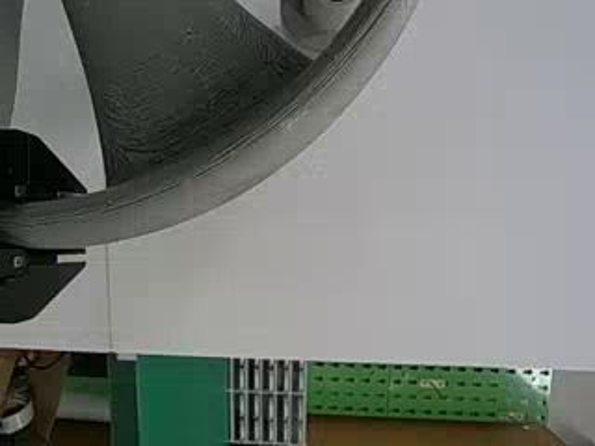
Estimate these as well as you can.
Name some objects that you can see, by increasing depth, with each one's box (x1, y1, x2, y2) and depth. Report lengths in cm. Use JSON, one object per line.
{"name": "white metal grid", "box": [227, 359, 307, 446], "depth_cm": 114.1}
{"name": "green perforated panel", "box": [309, 362, 552, 422], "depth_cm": 128.3}

